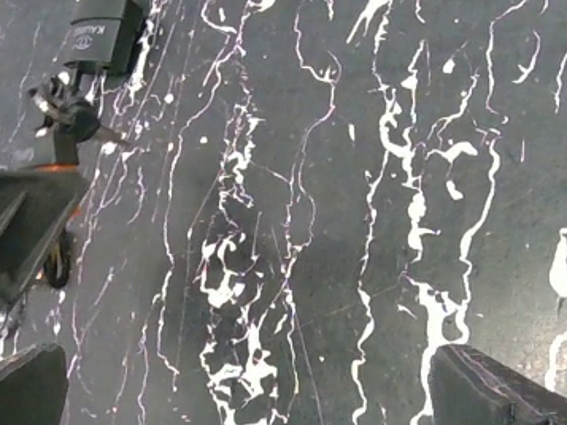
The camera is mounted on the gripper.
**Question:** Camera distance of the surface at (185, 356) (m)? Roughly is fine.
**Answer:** 0.36 m

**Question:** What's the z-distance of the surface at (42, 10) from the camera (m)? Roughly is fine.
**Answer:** 0.54 m

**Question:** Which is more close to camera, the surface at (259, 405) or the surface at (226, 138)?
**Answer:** The surface at (259, 405)

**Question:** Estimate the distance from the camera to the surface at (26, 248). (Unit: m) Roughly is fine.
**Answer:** 0.29 m

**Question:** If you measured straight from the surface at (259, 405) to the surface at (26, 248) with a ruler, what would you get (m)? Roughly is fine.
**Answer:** 0.14 m

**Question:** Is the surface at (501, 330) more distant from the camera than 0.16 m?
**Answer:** Yes

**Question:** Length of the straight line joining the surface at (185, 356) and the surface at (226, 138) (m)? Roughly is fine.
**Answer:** 0.14 m

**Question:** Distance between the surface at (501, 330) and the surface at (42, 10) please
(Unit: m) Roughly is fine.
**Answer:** 0.45 m

